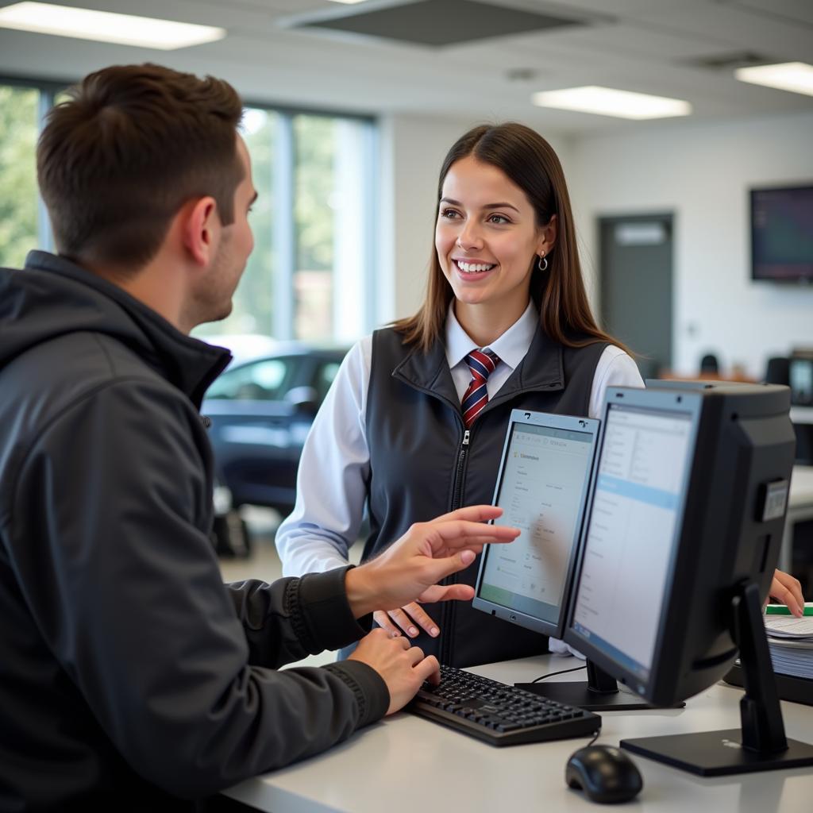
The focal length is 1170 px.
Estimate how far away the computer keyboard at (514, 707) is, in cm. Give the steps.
Endpoints: (427, 683), (590, 737)
Physical span ≈ 23.3 cm
Span in pixels = √((590 - 427)² + (737 - 683)²) = 172 px
Depth = focal length × physical span / span in pixels = 1170 × 23.3 / 172 = 158.5 cm
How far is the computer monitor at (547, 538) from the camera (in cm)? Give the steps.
Endpoints: (554, 414), (514, 624)
Physical span ≈ 31.6 cm
Span in pixels = √((554 - 514)² + (624 - 414)²) = 214 px
Depth = focal length × physical span / span in pixels = 1170 × 31.6 / 214 = 172.8 cm
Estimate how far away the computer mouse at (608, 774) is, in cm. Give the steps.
Endpoints: (564, 776), (642, 776)
Physical span ≈ 8.8 cm
Span in pixels = 642 - 564 = 78 px
Depth = focal length × physical span / span in pixels = 1170 × 8.8 / 78 = 132.0 cm
